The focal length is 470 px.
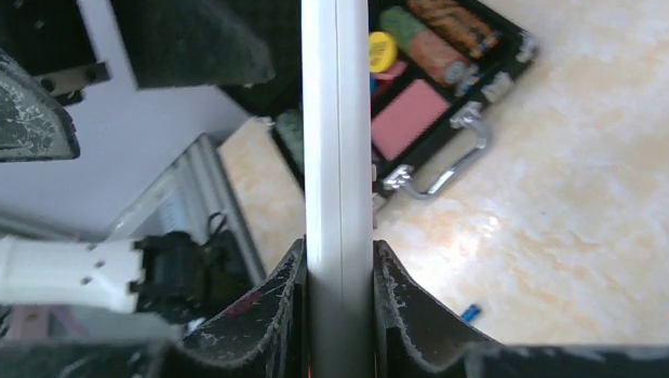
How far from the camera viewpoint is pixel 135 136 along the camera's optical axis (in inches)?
29.53

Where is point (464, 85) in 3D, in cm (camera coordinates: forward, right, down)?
(48.9, 13.8, -11.0)

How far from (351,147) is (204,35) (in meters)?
0.108

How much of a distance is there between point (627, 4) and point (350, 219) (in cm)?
48.3

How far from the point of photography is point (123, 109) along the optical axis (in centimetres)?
71.1

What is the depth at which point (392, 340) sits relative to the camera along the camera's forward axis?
0.076 m

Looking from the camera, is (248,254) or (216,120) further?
(216,120)

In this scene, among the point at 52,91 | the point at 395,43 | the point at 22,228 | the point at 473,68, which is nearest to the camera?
the point at 52,91

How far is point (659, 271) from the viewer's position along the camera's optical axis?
35.6cm

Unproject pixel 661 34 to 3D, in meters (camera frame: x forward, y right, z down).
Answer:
(0.419, 0.308, -0.146)

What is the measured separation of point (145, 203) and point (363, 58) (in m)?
0.782

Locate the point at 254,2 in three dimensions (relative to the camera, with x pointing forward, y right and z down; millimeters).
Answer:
(585, -99, -233)

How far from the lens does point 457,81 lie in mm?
502

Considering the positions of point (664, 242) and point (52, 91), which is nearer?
point (52, 91)

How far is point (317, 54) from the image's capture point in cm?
11.3

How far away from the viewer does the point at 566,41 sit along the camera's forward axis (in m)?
0.472

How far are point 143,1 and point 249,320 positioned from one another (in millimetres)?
165

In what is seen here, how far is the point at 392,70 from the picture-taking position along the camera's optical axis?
57.2 centimetres

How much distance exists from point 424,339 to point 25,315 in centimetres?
95.4

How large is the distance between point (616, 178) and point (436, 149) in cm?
17.6

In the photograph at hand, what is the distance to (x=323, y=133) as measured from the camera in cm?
11.3

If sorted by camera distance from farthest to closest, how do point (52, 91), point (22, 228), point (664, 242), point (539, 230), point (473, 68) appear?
1. point (22, 228)
2. point (473, 68)
3. point (539, 230)
4. point (664, 242)
5. point (52, 91)

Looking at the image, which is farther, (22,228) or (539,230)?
(22,228)
